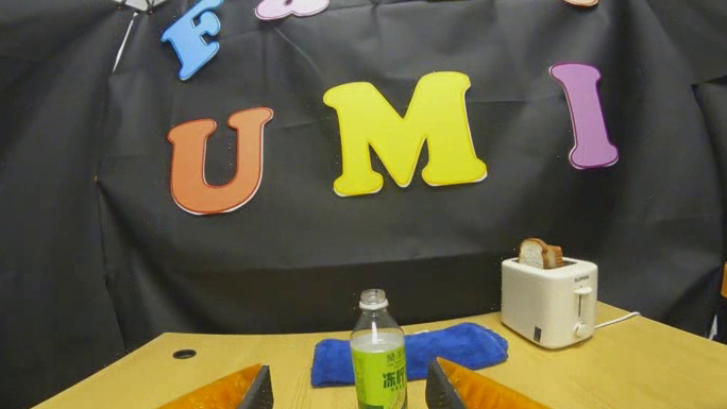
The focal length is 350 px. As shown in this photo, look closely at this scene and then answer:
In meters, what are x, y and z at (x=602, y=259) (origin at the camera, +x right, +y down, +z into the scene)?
(0.554, 0.132, 0.626)

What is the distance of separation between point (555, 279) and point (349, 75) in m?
0.63

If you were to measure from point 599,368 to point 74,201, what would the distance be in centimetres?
116.5

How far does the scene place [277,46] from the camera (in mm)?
764

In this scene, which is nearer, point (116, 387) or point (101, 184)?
point (116, 387)

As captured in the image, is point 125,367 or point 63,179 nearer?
point 125,367

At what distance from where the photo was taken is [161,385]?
405 mm

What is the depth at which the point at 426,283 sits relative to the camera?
0.68 meters

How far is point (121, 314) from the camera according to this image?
2.204ft

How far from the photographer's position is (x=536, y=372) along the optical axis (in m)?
0.40

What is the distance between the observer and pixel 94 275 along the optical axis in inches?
25.01

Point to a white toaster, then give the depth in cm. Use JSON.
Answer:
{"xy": [550, 300], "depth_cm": 47.5}

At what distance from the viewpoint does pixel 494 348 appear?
1.549ft

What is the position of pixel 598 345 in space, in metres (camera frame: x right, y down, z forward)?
(0.410, 0.263, 0.424)

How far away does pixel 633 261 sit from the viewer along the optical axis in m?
0.58

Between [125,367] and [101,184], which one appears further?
[101,184]

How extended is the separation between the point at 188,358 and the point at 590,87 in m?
1.12

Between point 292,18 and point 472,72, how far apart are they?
1.603 ft

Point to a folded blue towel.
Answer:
(409,353)
